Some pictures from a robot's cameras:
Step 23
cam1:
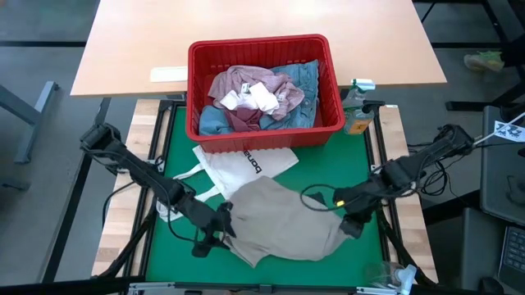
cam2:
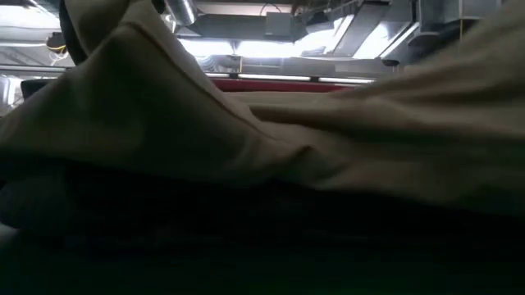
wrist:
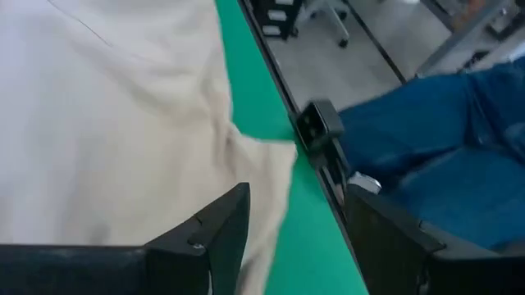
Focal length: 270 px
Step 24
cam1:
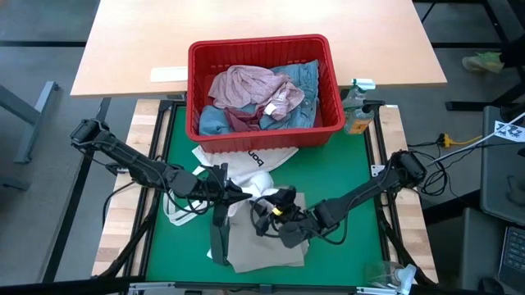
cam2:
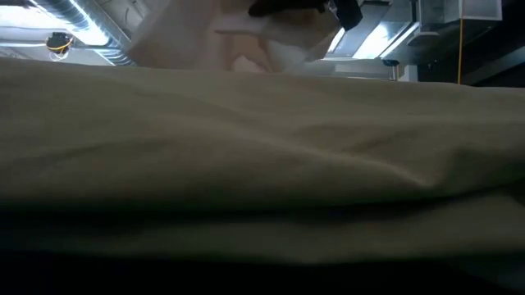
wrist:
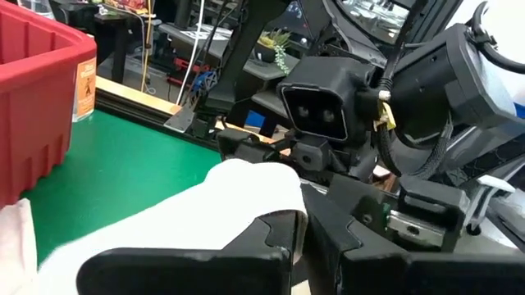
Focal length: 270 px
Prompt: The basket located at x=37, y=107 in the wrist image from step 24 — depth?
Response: About 12.6 inches

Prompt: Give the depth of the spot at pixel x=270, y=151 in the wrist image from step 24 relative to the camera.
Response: About 8.2 inches

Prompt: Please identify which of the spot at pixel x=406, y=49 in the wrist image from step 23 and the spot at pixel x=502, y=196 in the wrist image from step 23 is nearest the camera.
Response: The spot at pixel x=502, y=196 in the wrist image from step 23

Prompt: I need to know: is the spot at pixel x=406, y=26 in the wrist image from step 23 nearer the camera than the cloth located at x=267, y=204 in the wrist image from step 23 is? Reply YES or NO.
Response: NO

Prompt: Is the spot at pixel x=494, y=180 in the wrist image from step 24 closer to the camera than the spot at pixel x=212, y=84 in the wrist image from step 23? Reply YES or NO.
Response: NO

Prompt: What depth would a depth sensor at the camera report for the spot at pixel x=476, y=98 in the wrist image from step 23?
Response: About 23.2 inches

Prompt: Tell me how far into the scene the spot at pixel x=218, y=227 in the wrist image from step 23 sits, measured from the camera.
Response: About 2.7 inches

